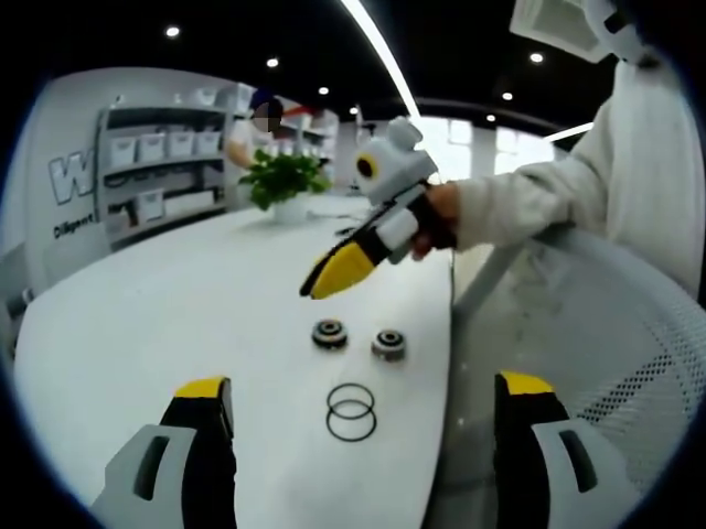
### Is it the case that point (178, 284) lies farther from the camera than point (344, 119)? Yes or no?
No.

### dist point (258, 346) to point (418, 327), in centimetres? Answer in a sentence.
Measured in 3D, the distance from point (258, 346) to point (418, 327) is 21 cm.

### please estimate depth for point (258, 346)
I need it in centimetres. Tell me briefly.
Looking through the camera, point (258, 346) is about 26 cm away.

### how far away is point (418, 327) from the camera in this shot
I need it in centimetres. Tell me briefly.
The picture puts point (418, 327) at a depth of 31 cm.

